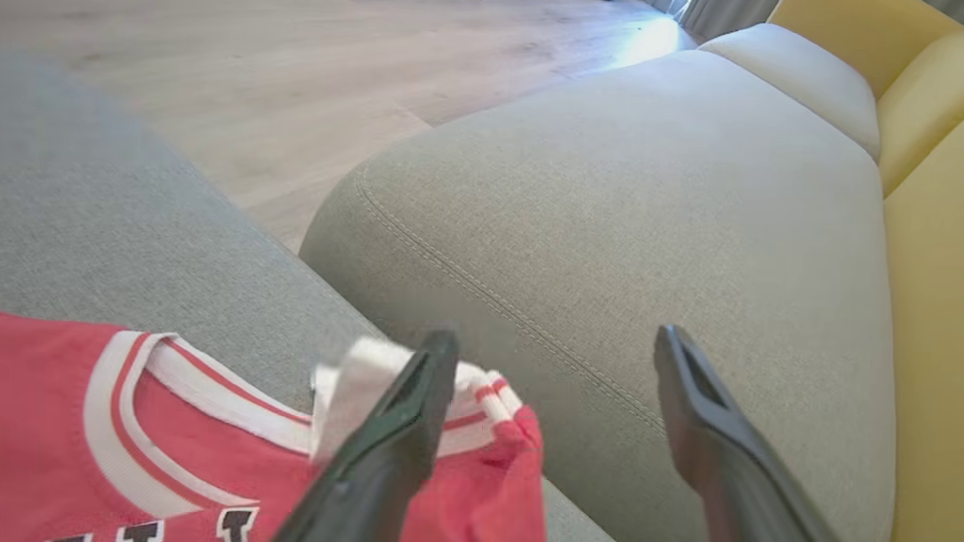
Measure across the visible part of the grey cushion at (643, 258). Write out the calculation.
Physical size ≈ 51.5 cm
Opposite edges: (481, 112), (892, 482)
Size in pixels = √((892 − 481)² + (482 − 112)²) = 553 px
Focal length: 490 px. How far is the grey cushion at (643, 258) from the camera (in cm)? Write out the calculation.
Depth = focal length × physical size ÷ size in pixels = 490 × 51.5 ÷ 553 = 45.6 cm
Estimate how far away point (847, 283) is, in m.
0.566
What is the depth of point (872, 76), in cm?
198.3
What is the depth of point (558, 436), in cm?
36.8
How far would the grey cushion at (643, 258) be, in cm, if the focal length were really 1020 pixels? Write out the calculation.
Depth = focal length × physical size ÷ size in pixels = 1020 × 51.5 ÷ 553 = 95.0 cm
